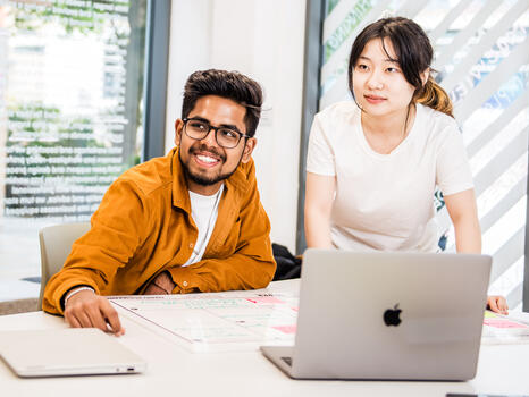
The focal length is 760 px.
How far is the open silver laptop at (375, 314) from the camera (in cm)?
129.8
